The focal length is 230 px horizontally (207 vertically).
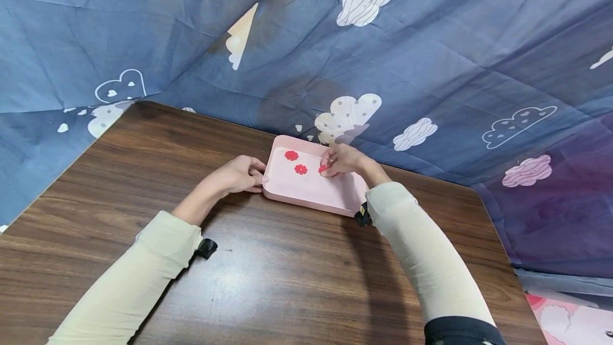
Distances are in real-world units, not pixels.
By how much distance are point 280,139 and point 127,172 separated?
329 millimetres

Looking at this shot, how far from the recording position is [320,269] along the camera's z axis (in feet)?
1.400

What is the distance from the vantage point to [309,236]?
0.458 meters

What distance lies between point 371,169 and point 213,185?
27.8cm

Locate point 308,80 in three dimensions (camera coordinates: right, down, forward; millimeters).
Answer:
(25, -219, 485)

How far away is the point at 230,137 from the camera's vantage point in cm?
57.1

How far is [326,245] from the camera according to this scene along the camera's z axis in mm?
459

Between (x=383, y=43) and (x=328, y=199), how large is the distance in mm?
359

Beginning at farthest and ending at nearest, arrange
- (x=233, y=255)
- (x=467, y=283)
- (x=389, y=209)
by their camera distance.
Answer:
(x=233, y=255) → (x=389, y=209) → (x=467, y=283)

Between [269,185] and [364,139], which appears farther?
[364,139]

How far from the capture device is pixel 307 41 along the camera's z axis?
0.417m

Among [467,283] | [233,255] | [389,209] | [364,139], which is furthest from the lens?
[364,139]

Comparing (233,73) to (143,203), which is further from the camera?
(233,73)

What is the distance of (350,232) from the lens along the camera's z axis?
0.492 meters

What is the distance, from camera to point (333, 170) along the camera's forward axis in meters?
0.531

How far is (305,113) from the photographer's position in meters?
0.571

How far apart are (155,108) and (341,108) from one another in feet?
1.478

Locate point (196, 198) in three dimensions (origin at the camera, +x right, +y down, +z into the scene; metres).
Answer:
(-0.146, 0.043, 0.331)

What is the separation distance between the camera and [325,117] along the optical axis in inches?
22.25

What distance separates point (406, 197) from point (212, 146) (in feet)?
1.406

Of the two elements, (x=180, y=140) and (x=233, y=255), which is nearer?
(x=233, y=255)

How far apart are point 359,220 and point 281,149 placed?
0.269 m

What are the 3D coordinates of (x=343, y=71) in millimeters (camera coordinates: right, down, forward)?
(95, -231, 469)
